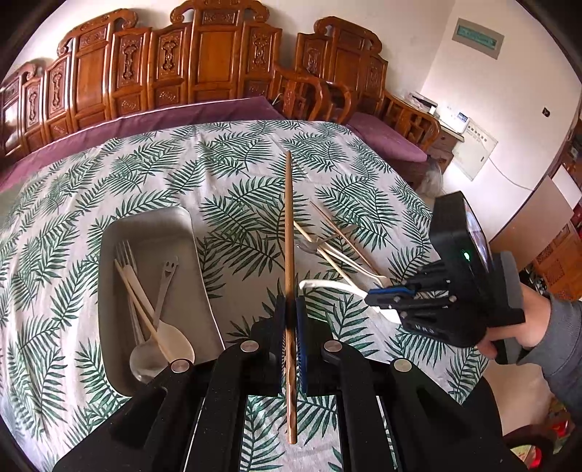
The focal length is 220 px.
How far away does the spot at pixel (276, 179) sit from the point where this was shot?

41 centimeters

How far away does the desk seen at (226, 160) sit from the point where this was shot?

42 centimeters

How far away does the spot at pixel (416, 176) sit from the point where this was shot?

116 centimeters

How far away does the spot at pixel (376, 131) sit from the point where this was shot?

101 centimeters

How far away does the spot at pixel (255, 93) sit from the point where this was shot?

102 centimeters

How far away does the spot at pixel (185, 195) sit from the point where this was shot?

34 centimeters

